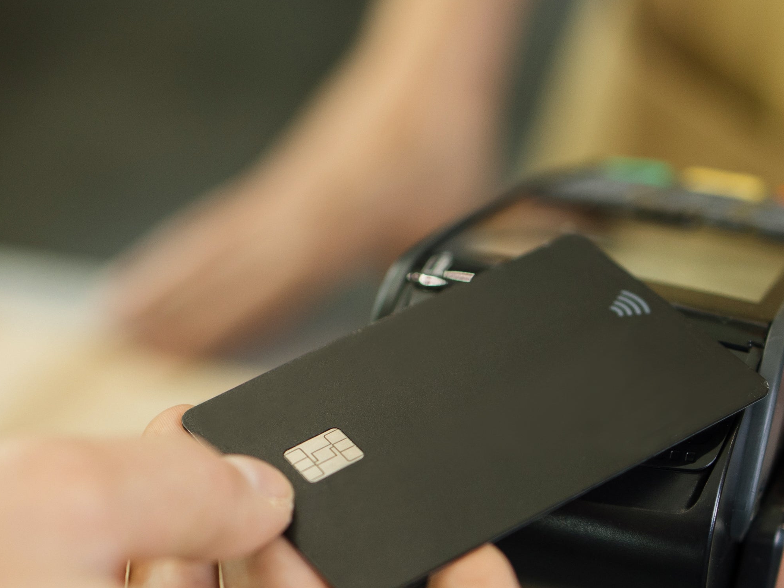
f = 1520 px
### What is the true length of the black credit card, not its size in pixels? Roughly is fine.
Roughly 9 cm

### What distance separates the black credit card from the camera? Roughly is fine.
Roughly 26 cm

